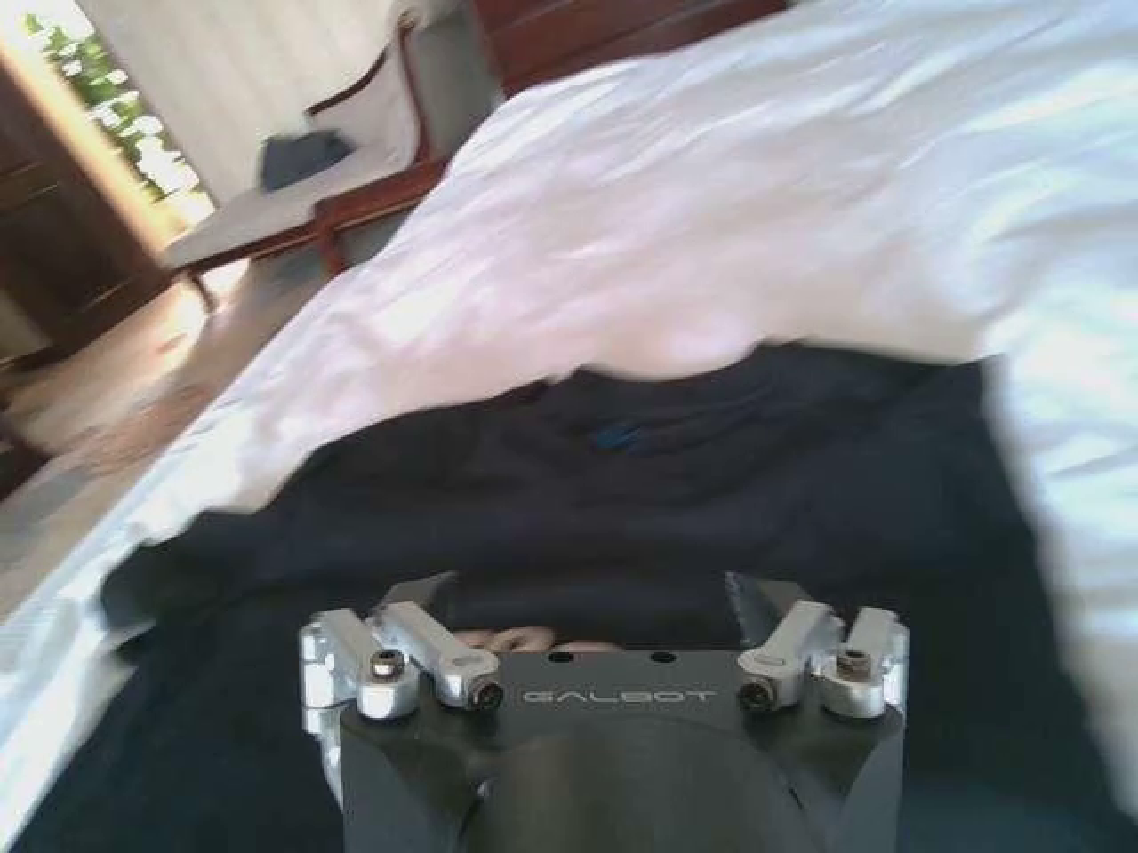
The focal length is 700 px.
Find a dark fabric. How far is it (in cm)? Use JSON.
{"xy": [290, 159], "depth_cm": 338.2}
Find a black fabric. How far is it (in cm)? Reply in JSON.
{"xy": [840, 471], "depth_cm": 33.3}
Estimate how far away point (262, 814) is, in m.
0.297
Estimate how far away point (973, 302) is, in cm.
39.7
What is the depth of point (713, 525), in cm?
34.8
